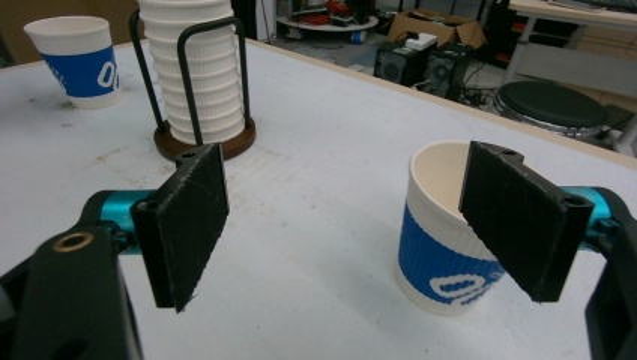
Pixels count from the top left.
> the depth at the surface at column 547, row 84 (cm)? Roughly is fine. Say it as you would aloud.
one hundred twelve centimetres
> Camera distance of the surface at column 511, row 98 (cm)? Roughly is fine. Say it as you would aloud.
one hundred three centimetres
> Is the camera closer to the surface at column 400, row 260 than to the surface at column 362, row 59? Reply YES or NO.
YES
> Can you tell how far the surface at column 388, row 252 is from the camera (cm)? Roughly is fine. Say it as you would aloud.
twenty-five centimetres
